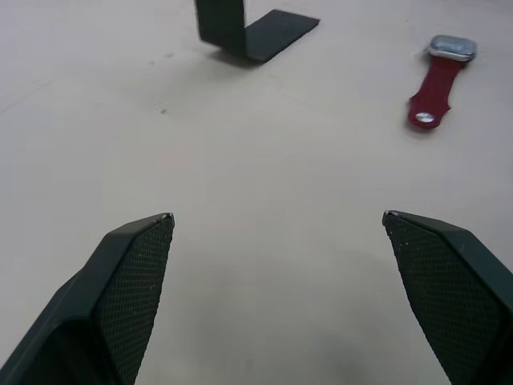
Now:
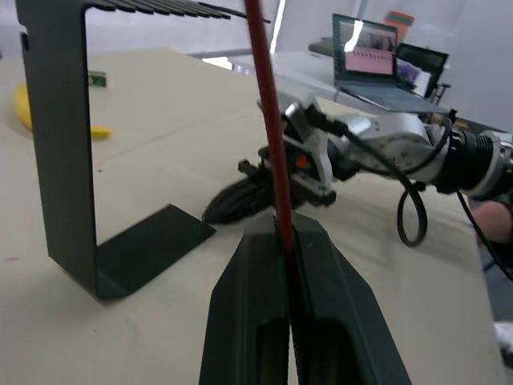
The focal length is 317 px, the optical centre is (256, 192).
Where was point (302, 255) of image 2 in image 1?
on the gripper
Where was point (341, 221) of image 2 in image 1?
[468, 13]
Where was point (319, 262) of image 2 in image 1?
on the gripper
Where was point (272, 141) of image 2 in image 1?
moved
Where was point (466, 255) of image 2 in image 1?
out of view
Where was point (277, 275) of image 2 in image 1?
on the gripper
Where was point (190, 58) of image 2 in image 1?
out of view
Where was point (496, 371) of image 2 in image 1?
out of view
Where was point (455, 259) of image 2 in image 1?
out of view
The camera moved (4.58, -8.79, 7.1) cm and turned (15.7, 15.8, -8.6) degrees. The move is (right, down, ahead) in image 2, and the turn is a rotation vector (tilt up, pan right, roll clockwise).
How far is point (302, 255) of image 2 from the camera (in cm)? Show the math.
In image 1: it moves with the camera, so can't triangulate
Depth ≈ 6.8 cm
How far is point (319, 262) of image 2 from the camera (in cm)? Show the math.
In image 1: it moves with the camera, so can't triangulate
Depth ≈ 6.7 cm
